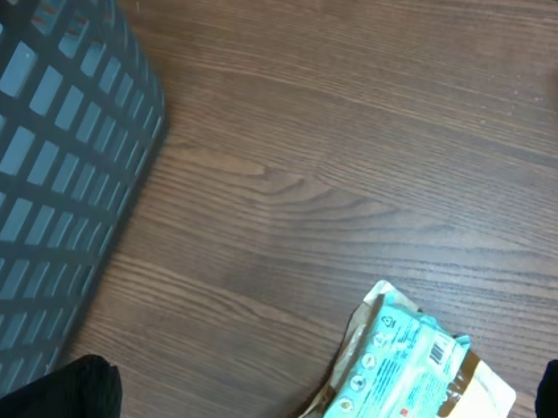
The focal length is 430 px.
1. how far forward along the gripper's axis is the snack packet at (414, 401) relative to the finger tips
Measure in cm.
Roughly 16.9 centimeters.
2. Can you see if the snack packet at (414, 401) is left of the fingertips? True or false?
False
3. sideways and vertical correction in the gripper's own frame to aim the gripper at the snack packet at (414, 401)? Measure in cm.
Right 7.3 centimeters; down 19.3 centimeters.
